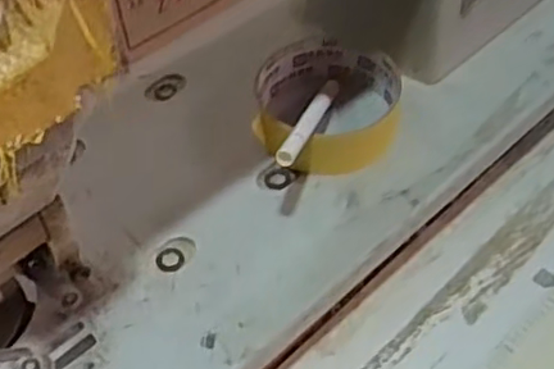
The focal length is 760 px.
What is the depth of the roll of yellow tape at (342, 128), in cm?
43.1
